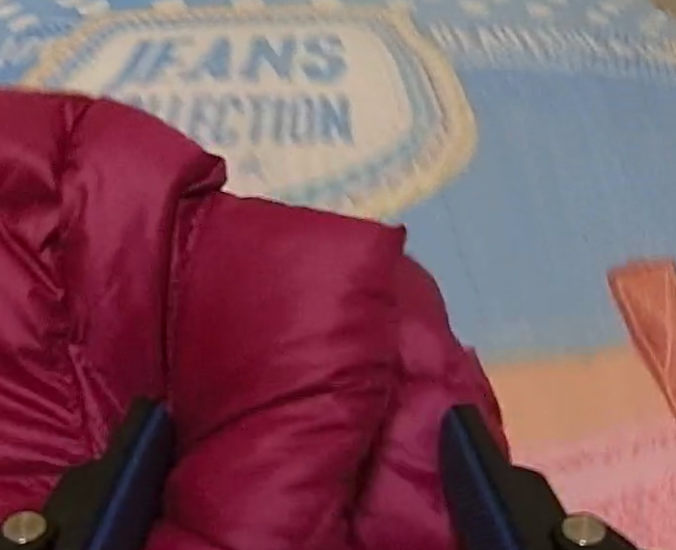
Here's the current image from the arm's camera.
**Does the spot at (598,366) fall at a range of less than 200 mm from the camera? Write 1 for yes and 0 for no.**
0

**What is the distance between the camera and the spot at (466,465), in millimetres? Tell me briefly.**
94 mm, roughly.

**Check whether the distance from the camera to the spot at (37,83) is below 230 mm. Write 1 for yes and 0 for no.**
0

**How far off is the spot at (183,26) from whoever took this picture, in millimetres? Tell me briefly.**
Estimated at 452 mm.

